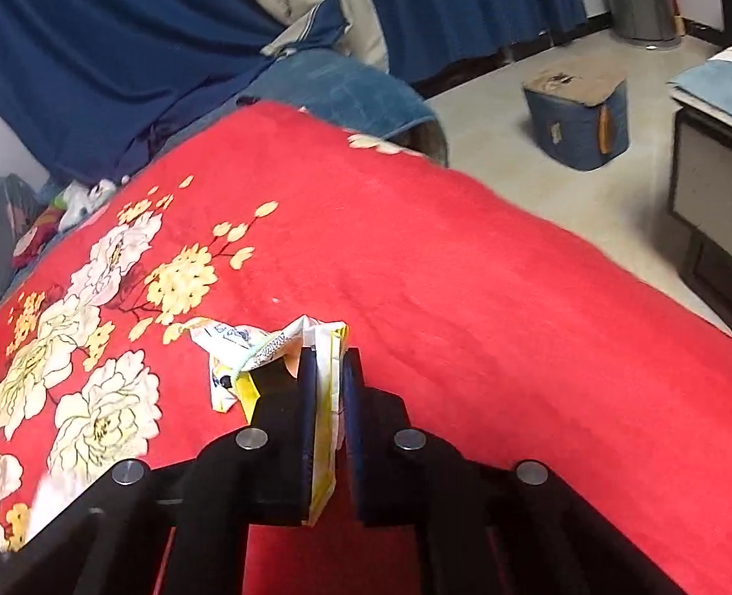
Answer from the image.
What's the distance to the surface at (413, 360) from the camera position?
~165 mm.
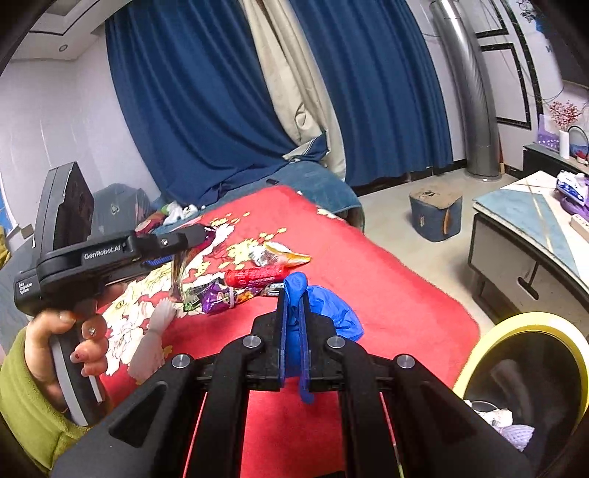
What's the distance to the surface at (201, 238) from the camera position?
~187 mm.
